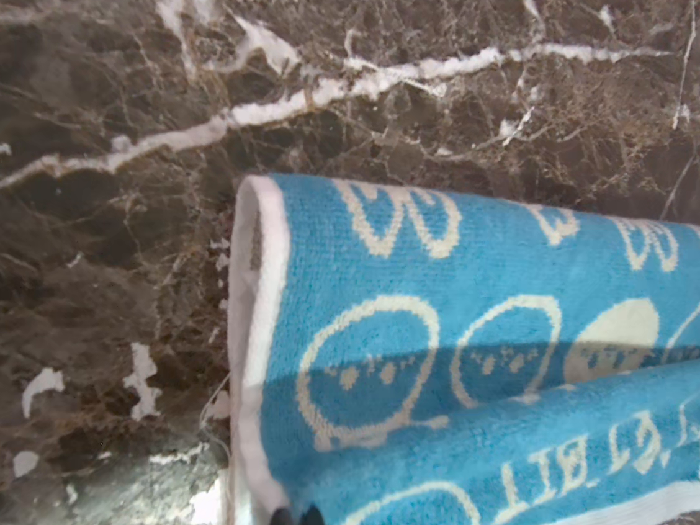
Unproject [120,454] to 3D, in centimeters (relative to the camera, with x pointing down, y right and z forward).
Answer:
(5.0, -6.4, 10.5)

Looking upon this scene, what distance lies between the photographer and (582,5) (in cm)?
19.1

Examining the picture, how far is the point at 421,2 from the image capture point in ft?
0.49

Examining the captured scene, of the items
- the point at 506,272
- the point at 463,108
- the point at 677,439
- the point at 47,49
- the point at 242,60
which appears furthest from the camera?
the point at 677,439

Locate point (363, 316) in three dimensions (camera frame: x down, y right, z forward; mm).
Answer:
(14, 3, 116)

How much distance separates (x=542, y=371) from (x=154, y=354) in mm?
143

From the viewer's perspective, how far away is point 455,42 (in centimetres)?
15.9

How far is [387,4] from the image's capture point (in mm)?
144

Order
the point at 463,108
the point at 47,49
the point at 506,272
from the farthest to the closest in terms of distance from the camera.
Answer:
the point at 463,108, the point at 506,272, the point at 47,49

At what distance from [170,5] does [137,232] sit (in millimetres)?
57

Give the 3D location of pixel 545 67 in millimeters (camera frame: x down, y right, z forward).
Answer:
(-71, 75, 182)

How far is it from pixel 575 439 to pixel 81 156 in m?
0.19

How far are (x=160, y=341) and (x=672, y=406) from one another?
0.22 meters

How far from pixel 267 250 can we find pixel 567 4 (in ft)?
0.54

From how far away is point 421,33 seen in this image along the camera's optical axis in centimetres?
15.1

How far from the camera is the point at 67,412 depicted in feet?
0.32

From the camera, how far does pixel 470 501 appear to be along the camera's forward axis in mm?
142

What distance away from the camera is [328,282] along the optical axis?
0.10 meters

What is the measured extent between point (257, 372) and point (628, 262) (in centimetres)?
14.7

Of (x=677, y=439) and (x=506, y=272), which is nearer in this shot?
(x=506, y=272)

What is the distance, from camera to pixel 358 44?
139mm

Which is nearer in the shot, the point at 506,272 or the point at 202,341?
the point at 202,341

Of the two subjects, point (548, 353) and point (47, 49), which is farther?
point (548, 353)
